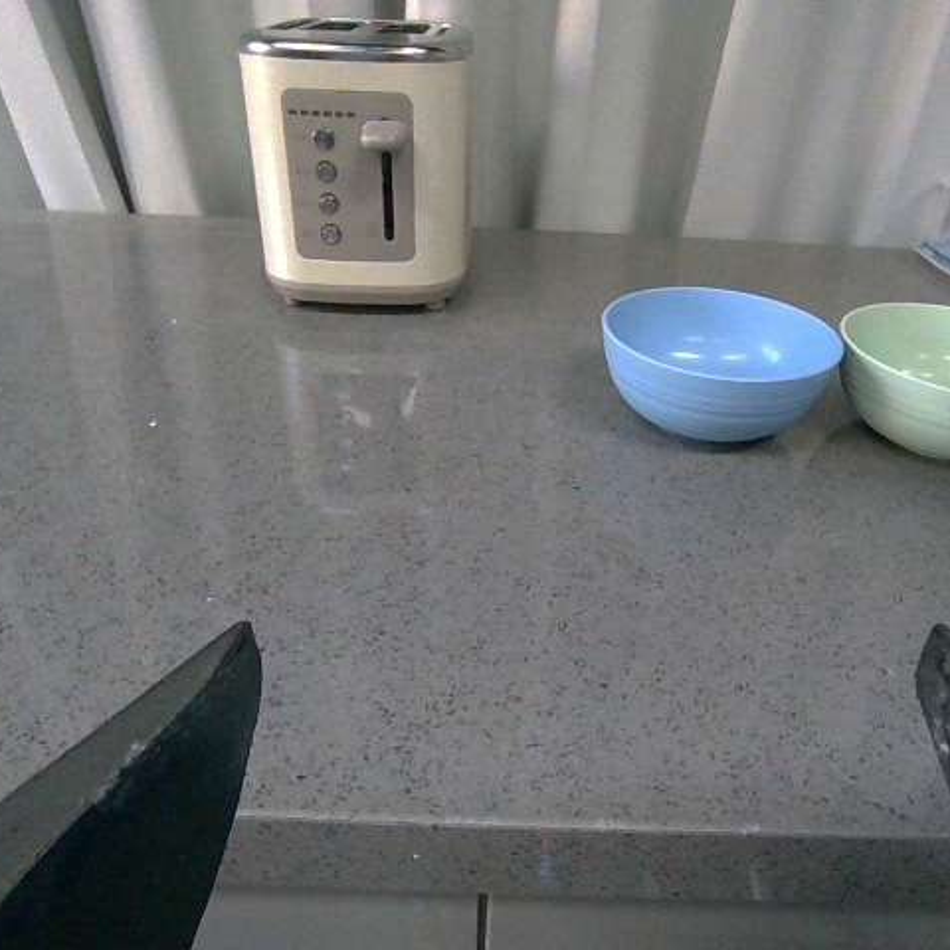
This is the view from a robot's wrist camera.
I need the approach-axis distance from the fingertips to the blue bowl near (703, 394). 286 mm.
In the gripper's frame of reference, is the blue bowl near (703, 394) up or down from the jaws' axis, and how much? 88 mm down.
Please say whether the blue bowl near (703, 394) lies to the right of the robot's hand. Yes.
